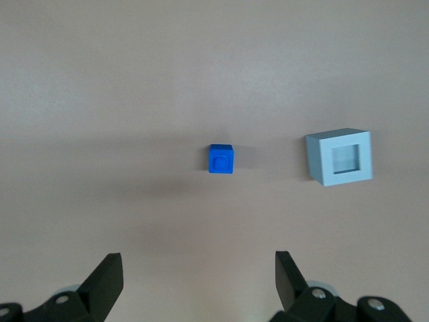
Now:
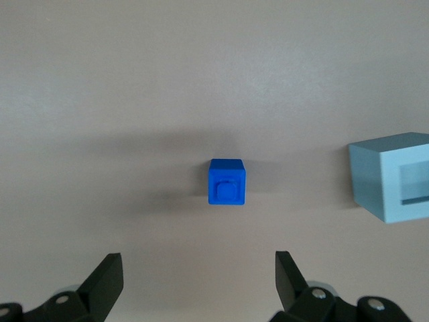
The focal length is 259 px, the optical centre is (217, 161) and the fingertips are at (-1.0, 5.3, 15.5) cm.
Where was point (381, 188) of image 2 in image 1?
[321, 164]
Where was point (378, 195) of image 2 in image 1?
[320, 168]
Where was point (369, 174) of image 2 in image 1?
[316, 155]
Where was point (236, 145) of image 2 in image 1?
[228, 134]
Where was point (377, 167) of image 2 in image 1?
[318, 149]
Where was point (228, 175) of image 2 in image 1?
[222, 153]
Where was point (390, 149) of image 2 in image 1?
[326, 137]
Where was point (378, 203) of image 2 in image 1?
[320, 174]
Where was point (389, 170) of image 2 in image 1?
[325, 151]
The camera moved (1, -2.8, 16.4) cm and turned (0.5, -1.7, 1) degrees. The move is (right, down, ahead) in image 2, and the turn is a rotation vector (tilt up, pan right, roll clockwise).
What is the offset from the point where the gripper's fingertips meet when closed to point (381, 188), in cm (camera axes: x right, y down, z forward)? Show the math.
In image 1: (321, 164)
Lens distortion: small
Without the rotation = (321, 164) rotated by (-0.5, 1.7, -1) degrees = (330, 164)
Disparity in x = 330 - 381 = -51 px
Pixels from centre = 330 - 217 = 113 px
Depth = (focal length * move right - pixels from centre * move ahead) / disparity = (259 * 1 - 113 * 16.4) / (-51) = (259 - 1853.2) / (-51) = -1594.2 / (-51) = 31.3 cm
Right of the camera: about 20.1 cm
Down from the camera: about 3.3 cm
From the fingertips = (right, down, depth) - fingertips = (20.1, 3.3, 31.3) - (-1.0, 5.3, 15.5) = (21.1, -2.0, 15.8) cm
Is that point where the fingertips would close? no
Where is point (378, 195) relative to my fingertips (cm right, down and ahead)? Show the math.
In image 1: (320, 168)
Lens distortion: small
Without the rotation = (320, 168) rotated by (-0.5, 1.7, -1) degrees = (329, 168)
Disparity in x = 329 - 378 = -49 px
Pixels from centre = 329 - 217 = 112 px
Depth = (focal length * move right - pixels from centre * move ahead) / disparity = (259 * 1 - 112 * 16.4) / (-49) = (259 - 1836.8) / (-49) = -1577.8 / (-49) = 32.2 cm
Right of the camera: about 20.2 cm
Down from the camera: about 4.3 cm
From the fingertips = (right, down, depth) - fingertips = (20.2, 4.3, 32.2) - (-1.0, 5.3, 15.5) = (21.2, -1.0, 16.7) cm
Is that point where the fingertips would close? no
